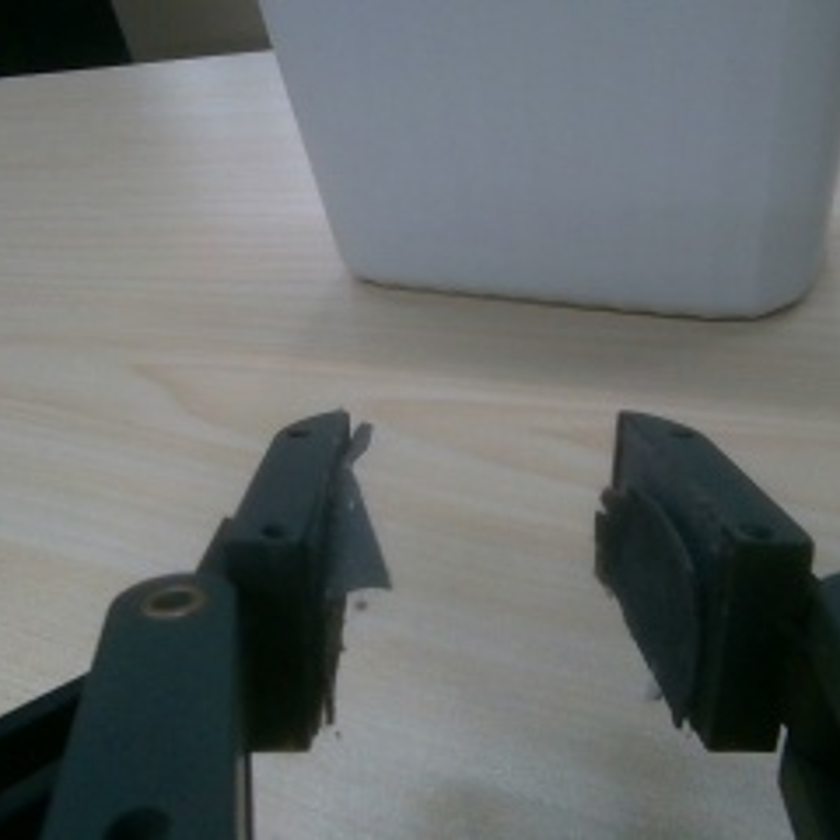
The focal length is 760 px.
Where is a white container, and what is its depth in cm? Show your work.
Location: (575, 148)
Opposite edges: (313, 159), (838, 159)
Span in the image = 838 - 313 = 525 px
True span ~ 13.6 cm
Distance from the camera = focal length * true span / span in the image = 760 * 13.6 / 525 = 19.7 cm
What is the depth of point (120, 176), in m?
0.372
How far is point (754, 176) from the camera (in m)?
0.170
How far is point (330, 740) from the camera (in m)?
0.135
